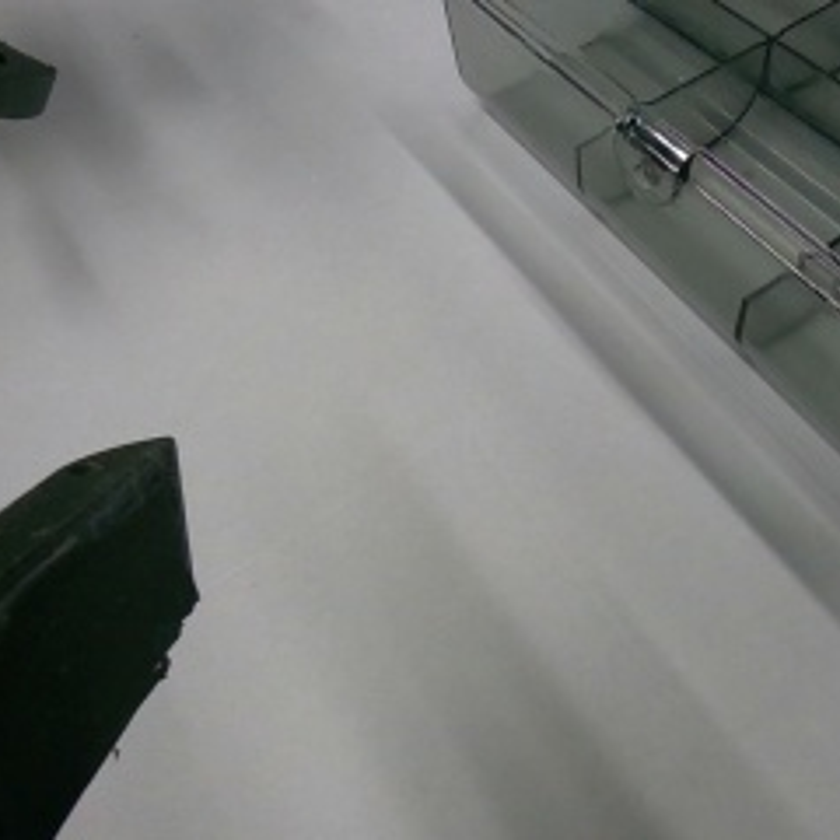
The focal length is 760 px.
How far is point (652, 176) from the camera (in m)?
0.156
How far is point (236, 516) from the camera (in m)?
0.175
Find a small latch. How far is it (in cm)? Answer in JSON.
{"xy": [656, 155], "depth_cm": 15.2}
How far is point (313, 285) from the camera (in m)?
0.208
